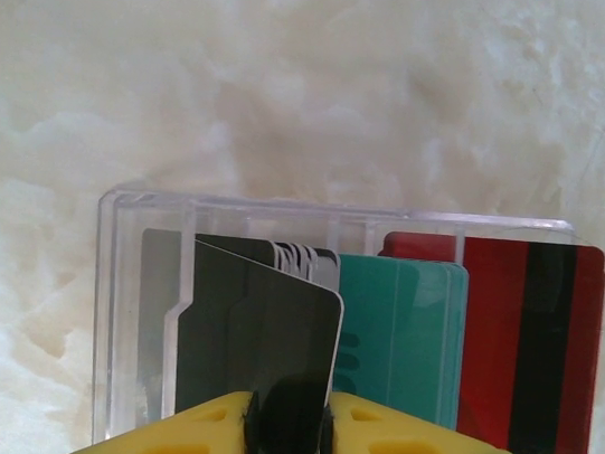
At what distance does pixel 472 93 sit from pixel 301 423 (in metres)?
0.155

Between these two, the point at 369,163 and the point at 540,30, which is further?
the point at 540,30

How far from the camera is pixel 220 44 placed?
143mm

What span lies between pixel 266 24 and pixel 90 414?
5.38 inches

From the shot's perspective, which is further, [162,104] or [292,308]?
[162,104]

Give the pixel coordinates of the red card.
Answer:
(535,343)

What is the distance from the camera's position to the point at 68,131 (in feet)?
0.409

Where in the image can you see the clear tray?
(109, 310)

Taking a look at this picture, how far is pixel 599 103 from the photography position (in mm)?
220

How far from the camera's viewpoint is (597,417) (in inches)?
9.03

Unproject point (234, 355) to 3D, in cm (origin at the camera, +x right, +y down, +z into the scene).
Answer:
(-1.5, 2.9, 9.7)

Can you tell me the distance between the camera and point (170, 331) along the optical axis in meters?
0.125

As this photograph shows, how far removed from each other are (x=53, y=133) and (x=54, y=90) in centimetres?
1.2

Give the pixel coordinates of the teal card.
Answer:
(400, 331)

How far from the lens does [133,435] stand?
68mm

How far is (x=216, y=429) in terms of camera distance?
0.070 metres

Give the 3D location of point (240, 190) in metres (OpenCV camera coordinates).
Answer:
(-0.021, -0.012, 0.147)

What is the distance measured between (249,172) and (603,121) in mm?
185

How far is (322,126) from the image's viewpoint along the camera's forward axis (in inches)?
6.24

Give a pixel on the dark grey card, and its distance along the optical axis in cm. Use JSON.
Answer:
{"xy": [266, 331], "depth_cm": 9.3}
